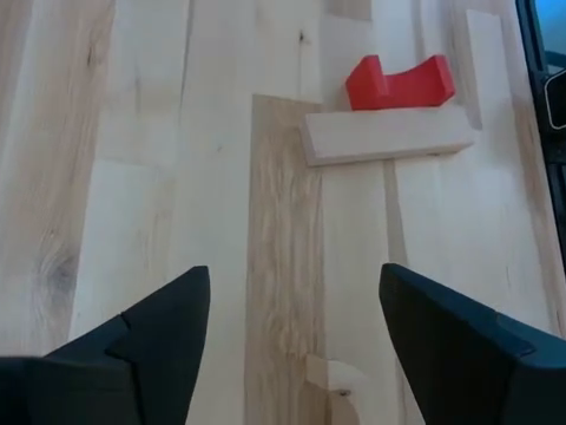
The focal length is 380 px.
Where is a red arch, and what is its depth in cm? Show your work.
Pixel: (401, 82)
Endpoints: (345, 84), (451, 78)
Span in pixels = √((451 − 345)² + (84 − 78)²) = 106 px
True span ≈ 6.8 cm
Distance from the camera = focal length × true span ÷ span in pixels = 380 × 6.8 ÷ 106 = 24.4 cm
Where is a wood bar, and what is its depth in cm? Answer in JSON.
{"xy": [386, 133], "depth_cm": 25.0}
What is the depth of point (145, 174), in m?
0.213
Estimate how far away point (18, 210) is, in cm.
19.2
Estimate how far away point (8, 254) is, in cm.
18.6
